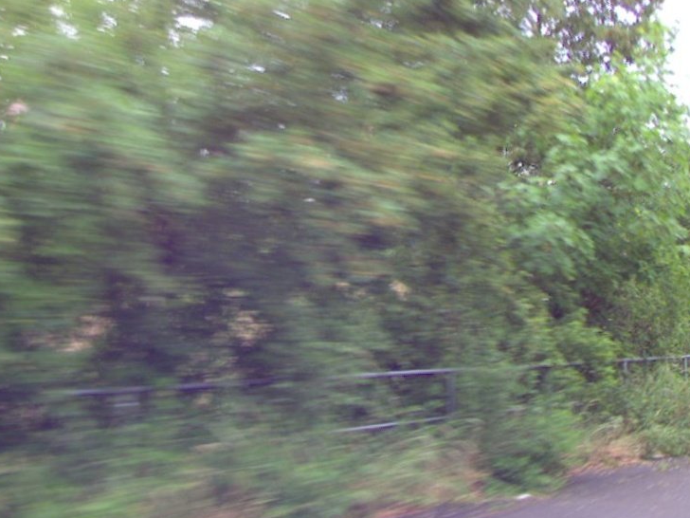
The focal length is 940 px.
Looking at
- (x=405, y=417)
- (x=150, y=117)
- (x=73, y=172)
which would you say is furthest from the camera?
(x=405, y=417)

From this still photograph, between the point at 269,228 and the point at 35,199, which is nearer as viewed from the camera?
the point at 35,199

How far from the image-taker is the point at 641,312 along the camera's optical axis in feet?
41.0

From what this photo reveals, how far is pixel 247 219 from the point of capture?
7.51m

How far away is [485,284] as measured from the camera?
9.94m

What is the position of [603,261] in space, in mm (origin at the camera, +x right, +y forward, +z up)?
(2938, 11399, -37)

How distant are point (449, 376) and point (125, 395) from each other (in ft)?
13.9

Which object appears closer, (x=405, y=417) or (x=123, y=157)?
(x=123, y=157)

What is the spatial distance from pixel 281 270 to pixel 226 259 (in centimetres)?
110

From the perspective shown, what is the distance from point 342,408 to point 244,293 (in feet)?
3.92

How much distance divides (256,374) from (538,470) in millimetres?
2893

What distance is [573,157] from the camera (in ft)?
40.5

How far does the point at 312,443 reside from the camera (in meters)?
6.99

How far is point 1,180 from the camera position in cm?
536

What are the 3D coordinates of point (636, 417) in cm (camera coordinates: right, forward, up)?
(308, 1050, -165)

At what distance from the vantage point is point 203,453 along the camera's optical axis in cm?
646

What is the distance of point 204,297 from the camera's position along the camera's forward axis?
6819 mm

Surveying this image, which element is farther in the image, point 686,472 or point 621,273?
point 621,273

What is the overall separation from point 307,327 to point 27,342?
2.11 m

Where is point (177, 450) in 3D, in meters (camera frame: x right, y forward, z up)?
(-1.08, 5.92, -1.18)

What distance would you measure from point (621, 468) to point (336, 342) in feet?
13.3

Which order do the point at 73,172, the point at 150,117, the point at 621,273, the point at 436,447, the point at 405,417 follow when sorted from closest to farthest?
the point at 73,172 < the point at 150,117 < the point at 436,447 < the point at 405,417 < the point at 621,273

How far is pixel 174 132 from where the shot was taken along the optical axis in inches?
254
